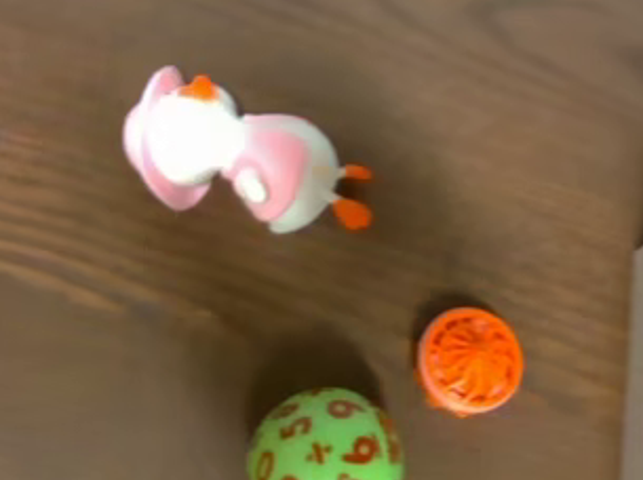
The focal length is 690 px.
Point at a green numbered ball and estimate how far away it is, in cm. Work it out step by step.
Location: (325, 451)
Edges: (247, 468), (401, 468)
Apparent span = 401 - 247 = 154 px
True span ≈ 6.2 cm
Depth = focal length × true span / apparent span = 690 × 6.2 / 154 = 27.8 cm
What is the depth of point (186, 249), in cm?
34.7
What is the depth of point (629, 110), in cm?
44.3
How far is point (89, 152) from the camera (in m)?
0.35
